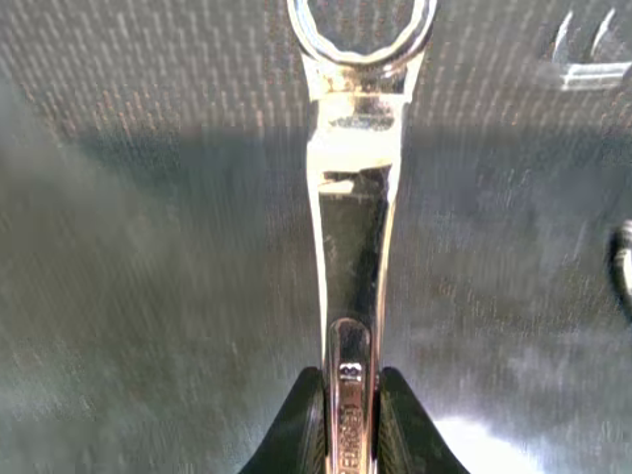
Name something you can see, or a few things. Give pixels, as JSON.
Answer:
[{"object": "ring-end wrench", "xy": [352, 212]}]

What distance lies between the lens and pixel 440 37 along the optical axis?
0.982 ft

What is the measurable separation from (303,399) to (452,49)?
300 millimetres

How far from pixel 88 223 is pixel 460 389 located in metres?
0.350

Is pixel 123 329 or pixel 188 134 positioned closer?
pixel 123 329

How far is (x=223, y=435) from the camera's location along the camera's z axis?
326mm

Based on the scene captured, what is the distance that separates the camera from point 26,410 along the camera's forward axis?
13.66 inches

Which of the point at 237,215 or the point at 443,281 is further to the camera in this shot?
the point at 237,215

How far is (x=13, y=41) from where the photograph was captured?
332 millimetres

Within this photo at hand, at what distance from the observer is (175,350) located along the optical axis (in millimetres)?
351

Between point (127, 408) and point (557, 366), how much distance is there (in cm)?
33.6

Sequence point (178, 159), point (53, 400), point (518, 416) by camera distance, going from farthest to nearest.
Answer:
point (178, 159)
point (53, 400)
point (518, 416)

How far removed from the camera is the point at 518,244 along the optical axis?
353 mm

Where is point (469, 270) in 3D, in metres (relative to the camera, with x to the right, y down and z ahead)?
(0.129, 0.028, 0.350)

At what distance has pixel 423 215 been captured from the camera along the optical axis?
370 mm

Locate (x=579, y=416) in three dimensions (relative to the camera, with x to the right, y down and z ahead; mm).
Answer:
(197, 134, 304)

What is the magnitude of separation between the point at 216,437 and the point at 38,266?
0.718 ft

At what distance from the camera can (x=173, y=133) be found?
42.2 cm
